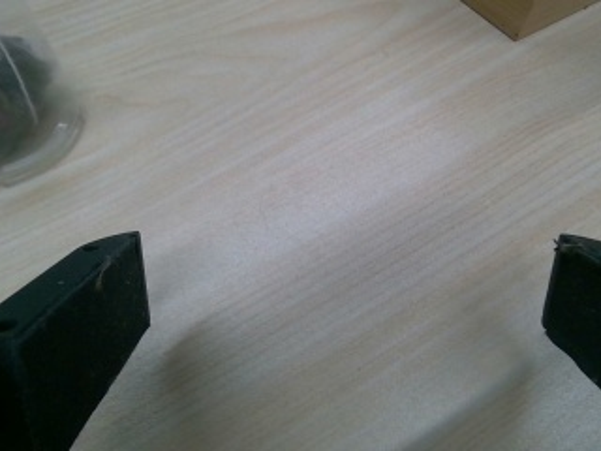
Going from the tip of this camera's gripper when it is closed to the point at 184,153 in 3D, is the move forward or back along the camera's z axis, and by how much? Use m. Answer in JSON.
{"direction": "forward", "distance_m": 0.022}

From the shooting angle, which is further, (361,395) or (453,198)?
(453,198)

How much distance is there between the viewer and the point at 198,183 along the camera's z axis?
12.9cm

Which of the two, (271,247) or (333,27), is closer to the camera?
(271,247)

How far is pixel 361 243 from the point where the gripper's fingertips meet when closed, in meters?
0.007

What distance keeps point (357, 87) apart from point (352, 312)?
8.2cm

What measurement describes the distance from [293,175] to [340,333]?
0.05 metres

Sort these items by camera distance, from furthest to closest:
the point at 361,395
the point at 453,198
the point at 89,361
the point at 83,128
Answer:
the point at 83,128 > the point at 453,198 > the point at 361,395 > the point at 89,361

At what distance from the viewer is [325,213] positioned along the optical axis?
12.1cm

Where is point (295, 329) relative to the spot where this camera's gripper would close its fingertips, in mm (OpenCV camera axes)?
(-13, 19, -8)

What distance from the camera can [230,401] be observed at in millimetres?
98

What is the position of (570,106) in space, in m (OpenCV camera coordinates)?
(0.092, -0.041, 0.136)

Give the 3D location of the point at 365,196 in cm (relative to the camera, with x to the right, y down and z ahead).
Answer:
(2.0, -0.9, 12.3)

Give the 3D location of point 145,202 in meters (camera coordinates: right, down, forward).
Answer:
(-0.048, -0.007, 0.127)

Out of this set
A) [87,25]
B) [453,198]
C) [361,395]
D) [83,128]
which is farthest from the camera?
[87,25]

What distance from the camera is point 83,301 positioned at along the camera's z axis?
0.217ft

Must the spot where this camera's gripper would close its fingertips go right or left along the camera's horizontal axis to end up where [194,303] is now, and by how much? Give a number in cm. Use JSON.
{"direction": "left", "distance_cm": 4.0}

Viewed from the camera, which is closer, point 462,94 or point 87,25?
point 462,94

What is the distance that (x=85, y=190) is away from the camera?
130mm

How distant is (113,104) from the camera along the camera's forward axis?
147 millimetres

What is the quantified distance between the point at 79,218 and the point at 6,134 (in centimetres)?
3.6

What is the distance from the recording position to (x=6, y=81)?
0.12 m

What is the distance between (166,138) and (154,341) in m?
0.07

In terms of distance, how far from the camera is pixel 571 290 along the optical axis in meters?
0.08

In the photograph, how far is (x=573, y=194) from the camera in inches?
4.73

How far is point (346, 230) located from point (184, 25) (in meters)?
0.11

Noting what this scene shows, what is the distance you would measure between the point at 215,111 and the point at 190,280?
62 mm
